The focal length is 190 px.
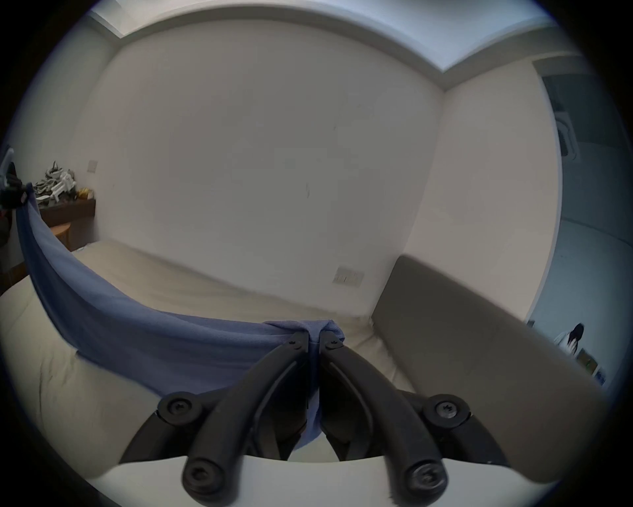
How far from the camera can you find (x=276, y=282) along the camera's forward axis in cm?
104.5

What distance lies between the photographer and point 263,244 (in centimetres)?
98.1

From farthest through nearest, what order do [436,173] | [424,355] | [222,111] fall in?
[436,173] → [222,111] → [424,355]

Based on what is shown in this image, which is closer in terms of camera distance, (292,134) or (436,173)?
(292,134)

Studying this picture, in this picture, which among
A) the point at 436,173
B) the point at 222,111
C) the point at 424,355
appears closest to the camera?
the point at 424,355

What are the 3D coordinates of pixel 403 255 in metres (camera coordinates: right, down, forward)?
(0.528, 0.011, 1.057)

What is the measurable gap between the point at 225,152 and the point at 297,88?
55.0cm

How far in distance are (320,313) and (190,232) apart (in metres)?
0.902

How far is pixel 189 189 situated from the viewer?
2.769 ft

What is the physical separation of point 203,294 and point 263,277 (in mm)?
346

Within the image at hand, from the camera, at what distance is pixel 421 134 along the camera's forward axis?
36.58 inches

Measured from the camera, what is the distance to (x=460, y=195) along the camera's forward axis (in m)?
0.747

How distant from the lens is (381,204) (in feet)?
3.321

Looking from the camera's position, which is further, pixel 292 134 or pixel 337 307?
pixel 337 307

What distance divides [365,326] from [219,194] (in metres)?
1.157

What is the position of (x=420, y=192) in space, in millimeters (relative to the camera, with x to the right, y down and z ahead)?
(652, -383, 1020)

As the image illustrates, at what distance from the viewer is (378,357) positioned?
2.761 ft

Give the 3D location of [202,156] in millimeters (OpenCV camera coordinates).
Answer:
(-623, -528, 811)

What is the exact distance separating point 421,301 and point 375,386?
2.917 feet

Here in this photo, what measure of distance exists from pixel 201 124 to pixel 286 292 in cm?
110.3

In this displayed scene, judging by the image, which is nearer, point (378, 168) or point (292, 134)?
point (292, 134)

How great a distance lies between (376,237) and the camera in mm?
1054

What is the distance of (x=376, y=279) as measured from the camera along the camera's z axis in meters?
1.119
